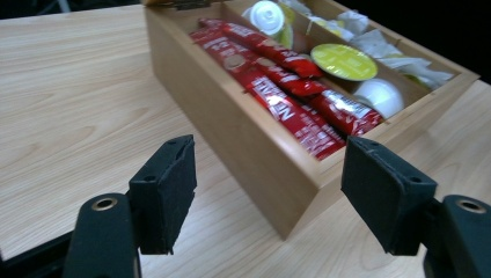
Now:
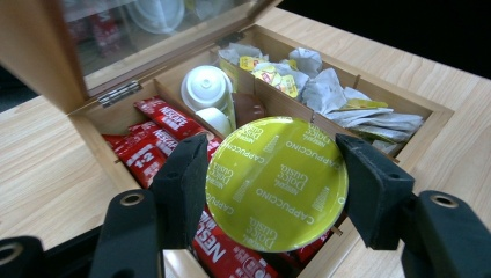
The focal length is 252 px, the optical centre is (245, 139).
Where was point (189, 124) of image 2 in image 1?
[256, 34]
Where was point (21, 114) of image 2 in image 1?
[72, 19]
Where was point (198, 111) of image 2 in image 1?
hidden
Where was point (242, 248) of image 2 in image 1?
[307, 115]
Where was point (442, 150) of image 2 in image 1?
[452, 127]
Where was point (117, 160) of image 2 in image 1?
[193, 43]
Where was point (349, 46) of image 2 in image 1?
hidden
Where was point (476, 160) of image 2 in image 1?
[480, 139]
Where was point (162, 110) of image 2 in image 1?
[229, 24]
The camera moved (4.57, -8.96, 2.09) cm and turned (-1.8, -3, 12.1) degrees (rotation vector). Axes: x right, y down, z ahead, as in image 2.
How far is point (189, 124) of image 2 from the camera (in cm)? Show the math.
Same point in image 1: (256, 34)
Lens distortion: small
Corrected for the turn = (256, 34) rotated by (1.8, 3, -12.1) degrees = (246, 23)
Disparity in y = 23 - 124 = -101 px
Pixels from centre = 23 - 139 = -116 px
Depth = (focal length * move down - pixels from centre * move ahead) / disparity = (252 * (-8.96) - (-116) * 2.09) / (-101) = (-2257.92 - (-242.44)) / (-101) = -2015.48 / (-101) = 20.0 cm
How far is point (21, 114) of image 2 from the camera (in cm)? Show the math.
Same point in image 1: (72, 19)
Lens distortion: small
Corrected for the turn = (72, 19) rotated by (1.8, 3, -12.1) degrees = (67, 51)
Disparity in y = 51 - 114 = -63 px
Pixels from centre = 51 - 139 = -88 px
Depth = (focal length * move down - pixels from centre * move ahead) / disparity = (252 * (-8.96) - (-88) * 2.09) / (-63) = (-2257.92 - (-183.92)) / (-63) = -2074 / (-63) = 32.9 cm
